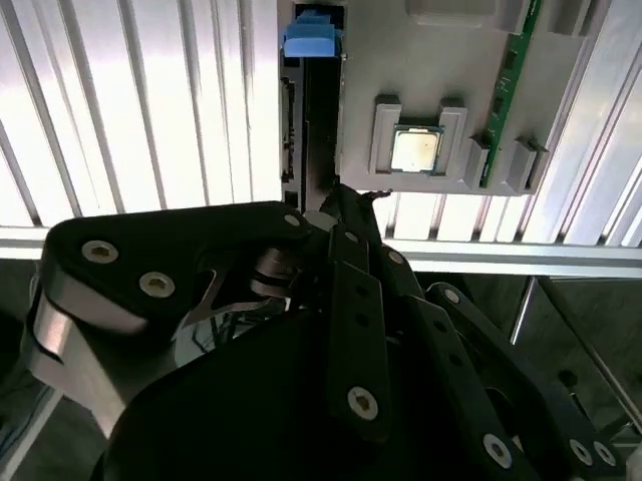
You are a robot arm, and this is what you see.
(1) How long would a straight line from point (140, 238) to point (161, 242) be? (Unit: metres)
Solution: Point (140, 238) and point (161, 242) sit about 0.004 m from each other.
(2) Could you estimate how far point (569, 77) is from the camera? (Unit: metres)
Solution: In this image, the depth of point (569, 77) is roughly 0.279 m.
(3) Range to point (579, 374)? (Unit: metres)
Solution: Point (579, 374) lies at roughly 1.654 m from the camera.
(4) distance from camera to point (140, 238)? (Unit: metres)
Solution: The camera is separated from point (140, 238) by 0.081 m.
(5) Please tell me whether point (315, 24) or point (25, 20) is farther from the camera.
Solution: Between point (315, 24) and point (25, 20), the more distant from the lens is point (25, 20).
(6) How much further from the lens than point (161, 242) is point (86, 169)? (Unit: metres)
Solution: Relative to point (161, 242), point (86, 169) is further back by 0.244 m.
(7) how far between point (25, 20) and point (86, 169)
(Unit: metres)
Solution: The straight-line distance between point (25, 20) and point (86, 169) is 0.109 m.
